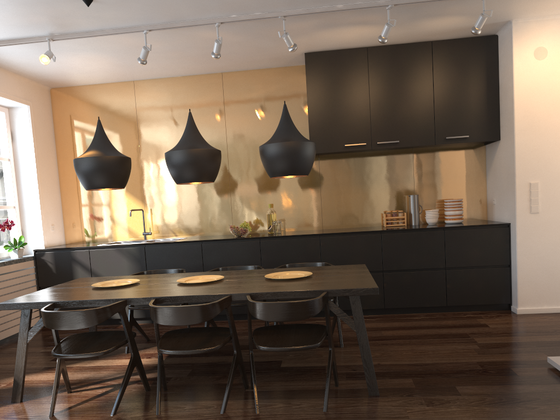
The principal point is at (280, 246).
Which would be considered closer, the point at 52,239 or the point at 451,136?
the point at 451,136

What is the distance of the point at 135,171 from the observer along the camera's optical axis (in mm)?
5866

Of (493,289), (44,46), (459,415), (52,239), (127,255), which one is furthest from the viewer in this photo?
(52,239)

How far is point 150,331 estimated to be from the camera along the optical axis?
195 inches

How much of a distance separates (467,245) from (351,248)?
1158 millimetres

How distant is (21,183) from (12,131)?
0.59 m

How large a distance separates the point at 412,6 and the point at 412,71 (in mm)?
1018

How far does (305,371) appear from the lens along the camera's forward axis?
3.51 meters

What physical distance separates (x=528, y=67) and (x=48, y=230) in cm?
539

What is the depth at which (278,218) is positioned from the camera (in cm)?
575

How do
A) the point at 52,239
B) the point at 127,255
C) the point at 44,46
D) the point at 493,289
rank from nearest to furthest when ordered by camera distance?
the point at 44,46, the point at 493,289, the point at 127,255, the point at 52,239

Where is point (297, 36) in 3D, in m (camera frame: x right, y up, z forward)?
(0.16, 1.99, 4.60)

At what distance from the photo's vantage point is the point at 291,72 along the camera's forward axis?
5575 millimetres

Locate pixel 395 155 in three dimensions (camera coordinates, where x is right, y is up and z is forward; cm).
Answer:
(133, 104, 555)

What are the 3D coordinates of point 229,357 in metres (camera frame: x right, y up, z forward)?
(-0.41, -0.91, 3.95)

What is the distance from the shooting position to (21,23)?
3.88 meters

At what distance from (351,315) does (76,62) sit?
3862 mm

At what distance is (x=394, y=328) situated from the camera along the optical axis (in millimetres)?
4509

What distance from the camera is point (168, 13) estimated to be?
387cm

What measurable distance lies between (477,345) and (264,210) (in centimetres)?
285

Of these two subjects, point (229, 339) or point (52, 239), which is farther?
point (52, 239)

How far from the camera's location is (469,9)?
4.16 m

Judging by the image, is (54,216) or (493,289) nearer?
(493,289)
